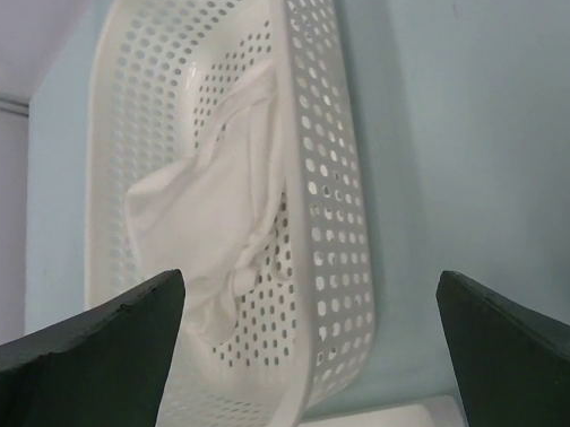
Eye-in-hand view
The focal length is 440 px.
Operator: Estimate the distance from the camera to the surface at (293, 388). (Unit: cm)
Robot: around 17.9 centimetres
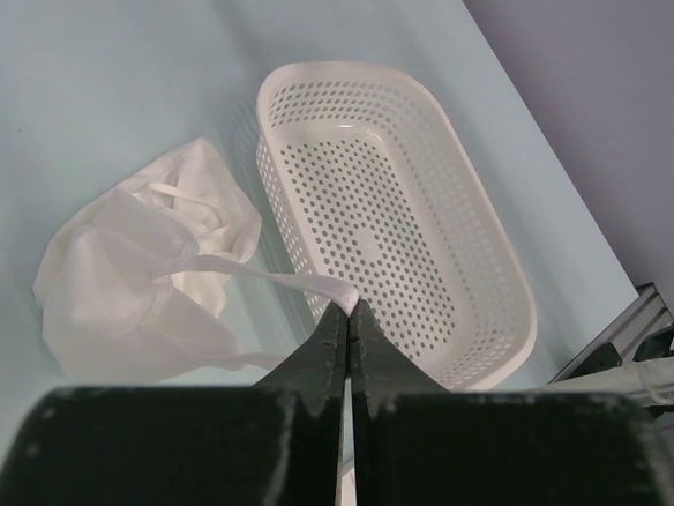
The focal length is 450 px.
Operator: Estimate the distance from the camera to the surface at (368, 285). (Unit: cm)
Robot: around 49.0 centimetres
